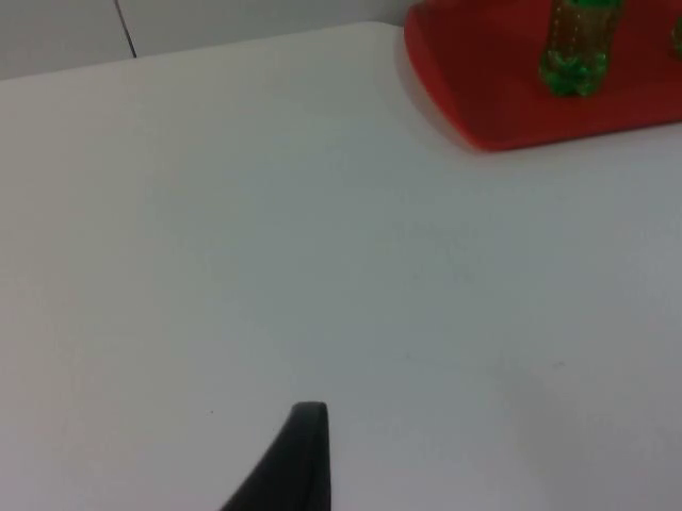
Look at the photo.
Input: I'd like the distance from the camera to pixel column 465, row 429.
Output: 43.0 centimeters
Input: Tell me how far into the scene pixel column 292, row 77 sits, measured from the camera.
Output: 69.3 centimeters
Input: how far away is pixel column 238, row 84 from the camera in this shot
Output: 68.9 centimeters
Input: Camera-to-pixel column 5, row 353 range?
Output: 48.3 centimeters
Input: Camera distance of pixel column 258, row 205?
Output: 57.1 centimeters
